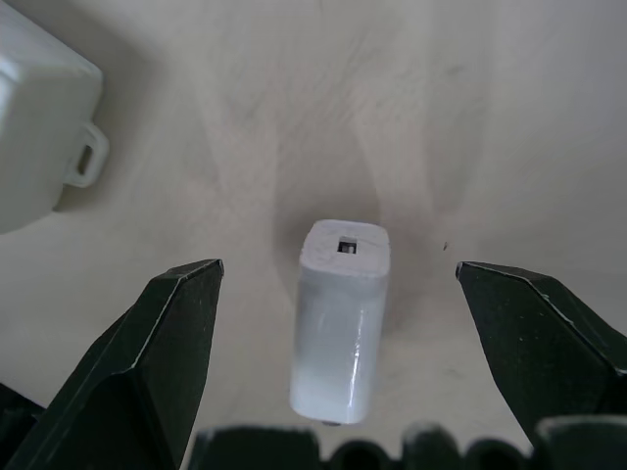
**Work out how far the white charger at (339, 320) is from the spot at (474, 26).
(A) 49 millimeters (B) 82 millimeters (C) 135 millimeters**
B

**the depth at the white charger at (339, 320)?
(A) 41 millimeters (B) 90 millimeters**
B

**Depth of the spot at (505, 225) from the viewer?
(A) 159 millimeters (B) 113 millimeters**
B

**checking depth order, the spot at (493, 75) or the spot at (267, 188) nearer the camera?
(A) the spot at (493, 75) (B) the spot at (267, 188)**
A

**depth from camera for the spot at (207, 61)
(A) 240 millimeters (B) 1120 millimeters (C) 518 millimeters (D) 111 millimeters**
D

**What's the distance between the spot at (267, 188) and the spot at (493, 75)?
(A) 114 millimeters (B) 27 millimeters (C) 44 millimeters (D) 70 millimeters**
D

**Camera-to-spot at (166, 28) range?
(A) 108 millimeters (B) 51 millimeters**
A

